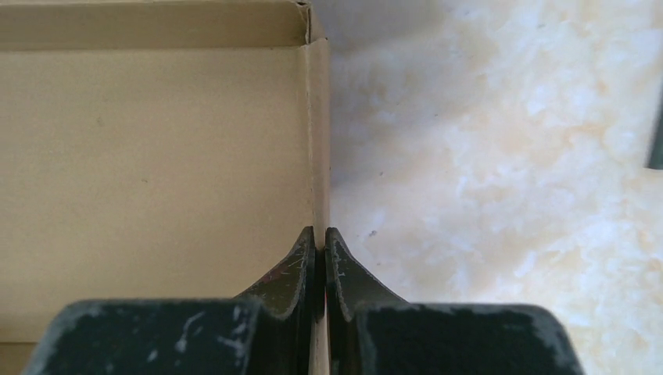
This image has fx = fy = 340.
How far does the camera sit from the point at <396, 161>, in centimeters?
roughly 23.6cm
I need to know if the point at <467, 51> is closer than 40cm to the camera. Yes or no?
yes
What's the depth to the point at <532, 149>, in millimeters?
roughly 248mm
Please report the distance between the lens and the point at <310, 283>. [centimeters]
roughly 8.7cm
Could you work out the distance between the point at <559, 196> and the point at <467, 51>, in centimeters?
roughly 13.7cm
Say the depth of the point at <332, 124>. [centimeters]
roughly 22.3cm
